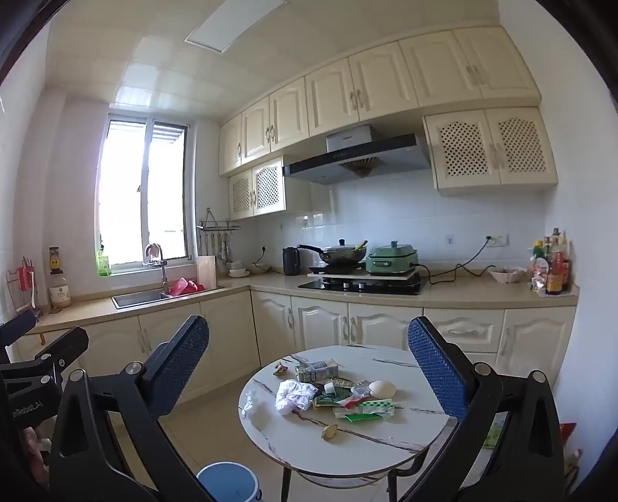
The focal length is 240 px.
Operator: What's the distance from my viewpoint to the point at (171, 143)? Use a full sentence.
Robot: The range from the camera to the point at (171, 143) is 1966 millimeters.
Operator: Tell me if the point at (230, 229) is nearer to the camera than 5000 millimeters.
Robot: yep
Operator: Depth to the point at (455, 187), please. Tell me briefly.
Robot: The point at (455, 187) sits 1031 millimeters from the camera.
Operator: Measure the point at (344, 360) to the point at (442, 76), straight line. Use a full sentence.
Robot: As the crow flies, the point at (344, 360) to the point at (442, 76) is 1410 millimeters.
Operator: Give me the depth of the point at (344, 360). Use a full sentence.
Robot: The z-distance from the camera to the point at (344, 360) is 738 millimeters.
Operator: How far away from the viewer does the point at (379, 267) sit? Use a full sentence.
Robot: The range from the camera to the point at (379, 267) is 1242 millimeters.
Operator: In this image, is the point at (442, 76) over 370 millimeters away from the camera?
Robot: yep
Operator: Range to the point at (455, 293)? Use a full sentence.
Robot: The photo places the point at (455, 293) at a depth of 1021 millimeters.
